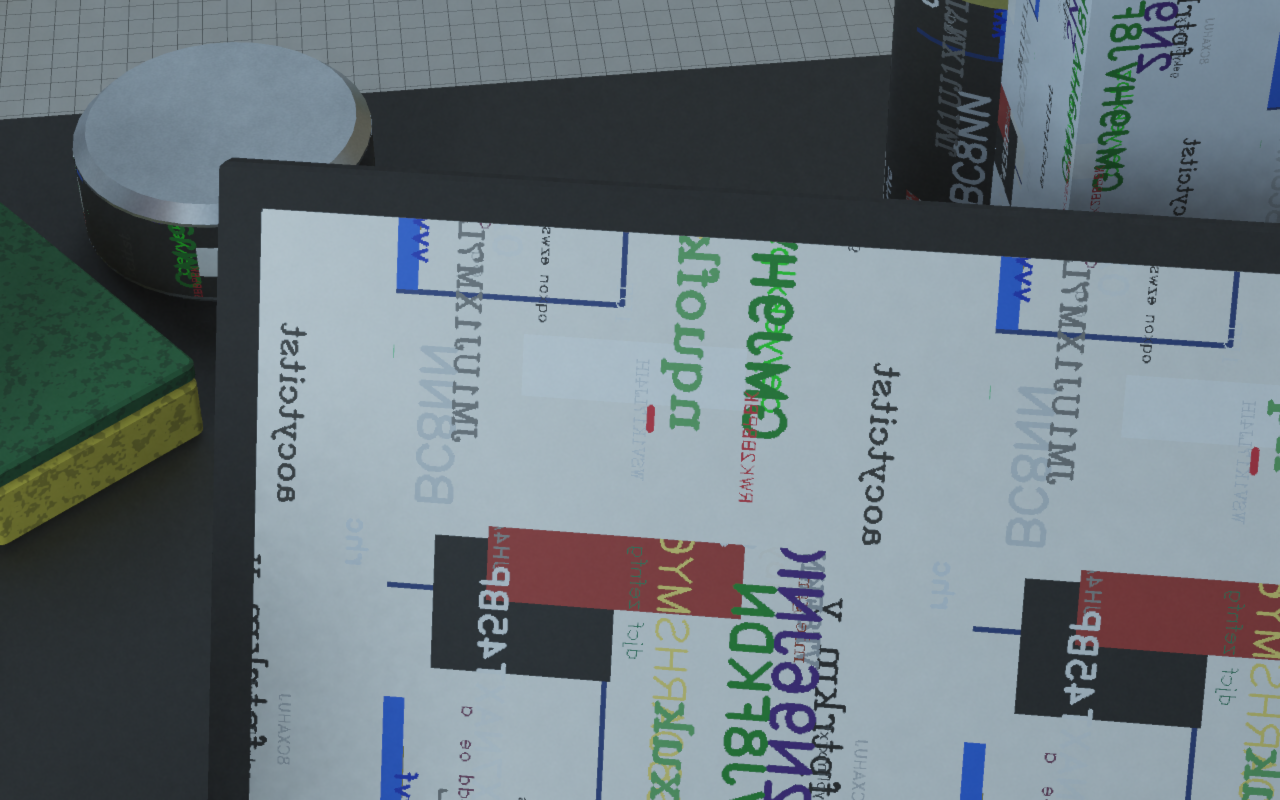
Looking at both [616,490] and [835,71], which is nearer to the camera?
[616,490]

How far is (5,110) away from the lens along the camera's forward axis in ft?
6.730

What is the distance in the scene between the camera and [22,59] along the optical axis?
209.7cm

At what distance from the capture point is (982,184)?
769 millimetres

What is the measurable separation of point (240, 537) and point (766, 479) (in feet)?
0.360

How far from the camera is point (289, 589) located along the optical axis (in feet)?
1.980

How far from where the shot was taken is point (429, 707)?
60.6 centimetres

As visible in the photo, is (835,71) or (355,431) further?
(835,71)

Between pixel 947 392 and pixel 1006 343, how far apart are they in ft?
0.050

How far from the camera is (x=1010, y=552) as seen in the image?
1.923ft

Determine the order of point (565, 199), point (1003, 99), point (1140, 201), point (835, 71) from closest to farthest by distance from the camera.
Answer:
point (565, 199)
point (1140, 201)
point (1003, 99)
point (835, 71)

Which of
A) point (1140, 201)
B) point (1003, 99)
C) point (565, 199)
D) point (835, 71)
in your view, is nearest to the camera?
point (565, 199)

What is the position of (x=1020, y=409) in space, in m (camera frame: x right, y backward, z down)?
(0.076, -0.580, 0.002)

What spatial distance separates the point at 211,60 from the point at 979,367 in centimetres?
34.7

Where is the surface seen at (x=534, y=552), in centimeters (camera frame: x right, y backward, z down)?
(-2.2, -59.7, 3.1)

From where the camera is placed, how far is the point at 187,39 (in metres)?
2.113

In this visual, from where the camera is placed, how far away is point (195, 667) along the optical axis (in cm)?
72.2

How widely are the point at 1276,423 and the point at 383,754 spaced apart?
0.640 feet

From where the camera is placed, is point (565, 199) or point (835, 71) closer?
point (565, 199)

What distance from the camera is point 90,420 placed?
29.57 inches

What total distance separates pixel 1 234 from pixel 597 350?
28.0 centimetres

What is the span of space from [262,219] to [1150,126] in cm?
19.2

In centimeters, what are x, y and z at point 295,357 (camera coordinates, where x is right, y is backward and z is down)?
(-7.0, -59.3, -0.9)
